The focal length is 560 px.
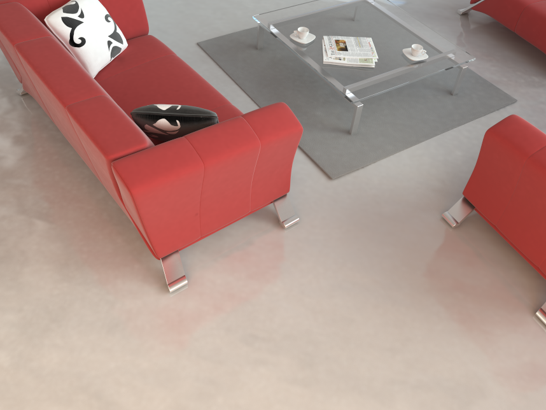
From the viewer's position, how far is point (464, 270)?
2956 mm

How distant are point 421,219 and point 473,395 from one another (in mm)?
1032

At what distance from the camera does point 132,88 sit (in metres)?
3.19

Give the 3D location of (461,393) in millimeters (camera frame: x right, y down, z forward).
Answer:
(824, 824, 2487)

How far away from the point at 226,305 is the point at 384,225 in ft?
3.30

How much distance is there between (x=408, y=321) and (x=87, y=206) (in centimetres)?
178

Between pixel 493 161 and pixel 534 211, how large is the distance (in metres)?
0.32

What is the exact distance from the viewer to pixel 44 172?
126 inches

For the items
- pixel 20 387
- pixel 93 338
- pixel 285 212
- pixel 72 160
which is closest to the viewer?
pixel 20 387

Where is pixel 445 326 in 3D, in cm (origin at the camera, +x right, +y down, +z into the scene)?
(83, 58, 271)

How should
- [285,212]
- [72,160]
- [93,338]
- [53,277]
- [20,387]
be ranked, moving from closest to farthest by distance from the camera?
[20,387] < [93,338] < [53,277] < [285,212] < [72,160]

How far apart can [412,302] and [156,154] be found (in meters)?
1.44

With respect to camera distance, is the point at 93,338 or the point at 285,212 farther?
the point at 285,212

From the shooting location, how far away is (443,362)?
2.58m

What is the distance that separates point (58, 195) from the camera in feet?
10.2

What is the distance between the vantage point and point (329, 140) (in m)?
3.58

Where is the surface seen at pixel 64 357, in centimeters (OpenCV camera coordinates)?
(-90, 66, 246)

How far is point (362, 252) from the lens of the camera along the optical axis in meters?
2.99

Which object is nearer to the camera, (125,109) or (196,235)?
(196,235)

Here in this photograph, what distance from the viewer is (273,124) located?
2.61 metres

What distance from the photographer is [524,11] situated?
4.30 meters

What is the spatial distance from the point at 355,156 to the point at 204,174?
1.34 m

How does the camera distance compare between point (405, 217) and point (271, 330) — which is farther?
point (405, 217)
